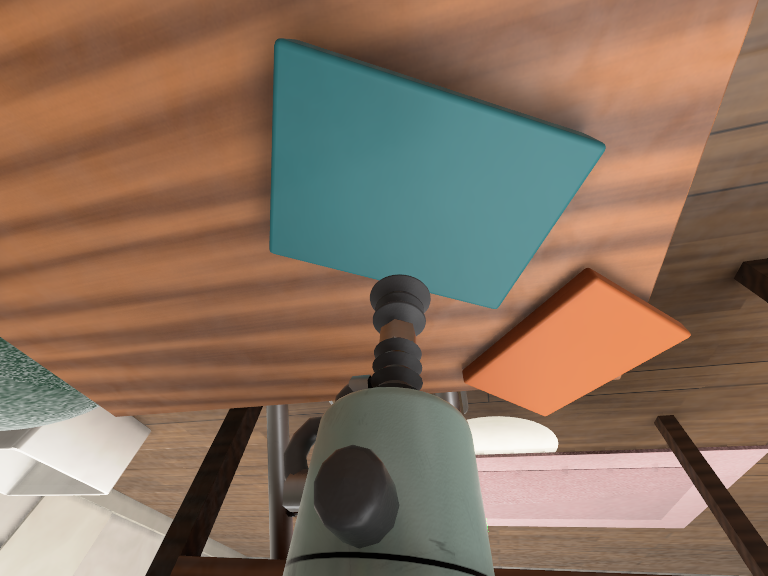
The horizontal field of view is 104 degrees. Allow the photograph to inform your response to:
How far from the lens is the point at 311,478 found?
0.063m

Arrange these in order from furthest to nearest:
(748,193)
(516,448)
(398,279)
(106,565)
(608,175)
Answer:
(106,565), (516,448), (748,193), (608,175), (398,279)

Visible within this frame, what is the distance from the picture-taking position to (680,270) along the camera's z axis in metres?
0.861

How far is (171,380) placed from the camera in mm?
431

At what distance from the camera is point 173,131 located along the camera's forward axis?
0.224 m

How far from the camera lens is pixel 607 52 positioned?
0.179 m

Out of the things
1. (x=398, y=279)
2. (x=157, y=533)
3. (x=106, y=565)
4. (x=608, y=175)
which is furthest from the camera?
(x=157, y=533)

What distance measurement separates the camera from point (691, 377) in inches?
44.68

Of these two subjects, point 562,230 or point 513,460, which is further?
point 513,460

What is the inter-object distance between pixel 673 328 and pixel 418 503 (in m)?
0.347

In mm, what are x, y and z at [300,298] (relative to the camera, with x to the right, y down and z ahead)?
(-87, 11, 317)

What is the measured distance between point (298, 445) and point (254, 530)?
151.81 inches

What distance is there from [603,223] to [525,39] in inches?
5.82

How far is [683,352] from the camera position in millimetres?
1058

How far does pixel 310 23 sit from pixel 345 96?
53 mm

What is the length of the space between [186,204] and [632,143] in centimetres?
34.4

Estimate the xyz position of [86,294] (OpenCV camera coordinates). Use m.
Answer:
(-0.330, 0.007, 0.336)

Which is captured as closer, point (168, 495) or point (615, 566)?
point (168, 495)

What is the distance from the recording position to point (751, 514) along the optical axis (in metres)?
1.865

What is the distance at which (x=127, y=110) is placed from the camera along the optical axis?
21.7 centimetres

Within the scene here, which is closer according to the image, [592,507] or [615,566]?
[592,507]

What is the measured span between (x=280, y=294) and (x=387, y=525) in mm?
291

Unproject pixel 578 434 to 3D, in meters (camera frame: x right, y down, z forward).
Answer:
(0.922, 0.695, 1.438)
